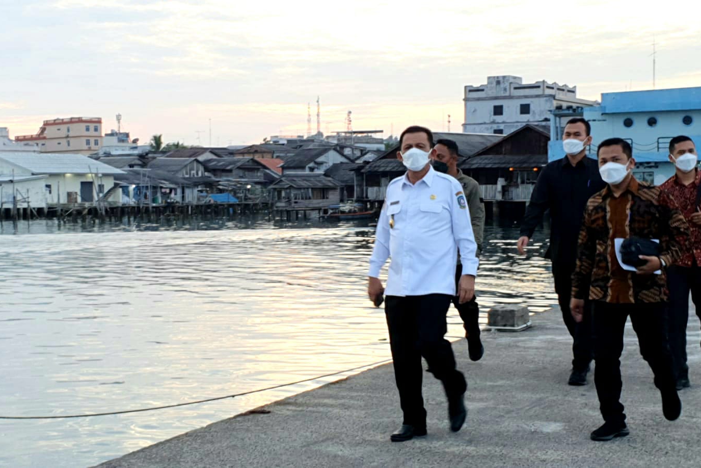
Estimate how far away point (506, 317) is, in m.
8.55
